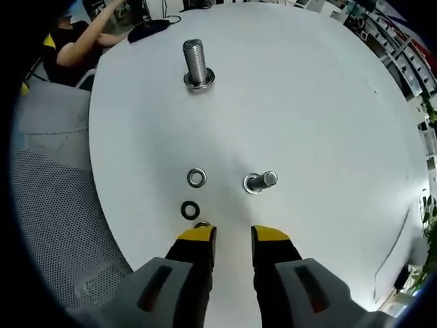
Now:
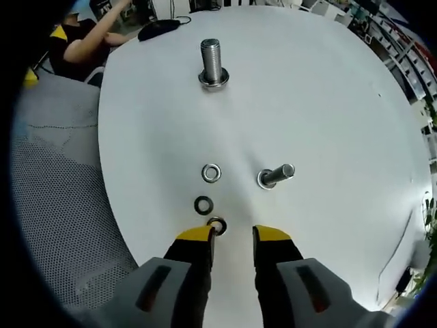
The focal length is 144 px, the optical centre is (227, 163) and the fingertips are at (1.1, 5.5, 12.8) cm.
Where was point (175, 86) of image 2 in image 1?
[161, 88]
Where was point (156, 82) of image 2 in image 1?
[143, 85]
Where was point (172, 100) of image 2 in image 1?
[158, 104]
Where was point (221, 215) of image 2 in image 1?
[208, 220]
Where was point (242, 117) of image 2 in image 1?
[228, 119]
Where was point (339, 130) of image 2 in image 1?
[333, 128]
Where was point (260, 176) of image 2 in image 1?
[246, 181]
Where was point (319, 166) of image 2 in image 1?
[311, 166]
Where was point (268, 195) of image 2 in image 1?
[255, 199]
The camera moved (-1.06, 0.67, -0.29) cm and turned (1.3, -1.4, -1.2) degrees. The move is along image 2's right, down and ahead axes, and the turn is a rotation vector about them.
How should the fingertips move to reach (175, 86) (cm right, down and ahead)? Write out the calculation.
In image 1: (161, 88)
Lens distortion: too large to triangulate
Estimated depth ≈ 16.5 cm
Right of the camera ≈ -6.9 cm
Down from the camera ≈ -10.4 cm
From the fingertips = (right, down, depth) - fingertips = (-6.9, -10.4, 16.5) - (1.1, 5.5, 12.8) = (-8.0, -15.9, 3.7) cm
Would the fingertips close on that exact spot? no
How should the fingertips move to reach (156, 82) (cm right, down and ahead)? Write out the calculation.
In image 1: (143, 85)
Lens distortion: too large to triangulate
Estimated depth ≈ 16.9 cm
Right of the camera ≈ -10.4 cm
Down from the camera ≈ -12.0 cm
From the fingertips = (right, down, depth) - fingertips = (-10.4, -12.0, 16.9) - (1.1, 5.5, 12.8) = (-11.5, -17.5, 4.1) cm
Would the fingertips close on that exact spot? no
